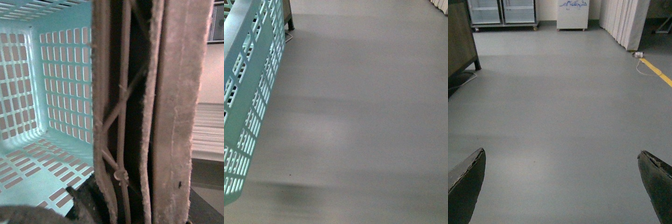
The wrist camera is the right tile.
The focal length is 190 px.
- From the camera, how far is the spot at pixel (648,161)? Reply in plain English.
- Roughly 0.093m from the viewpoint.
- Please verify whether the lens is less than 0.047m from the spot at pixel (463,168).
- Nope
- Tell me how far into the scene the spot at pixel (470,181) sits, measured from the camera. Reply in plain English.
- 0.077m or so.
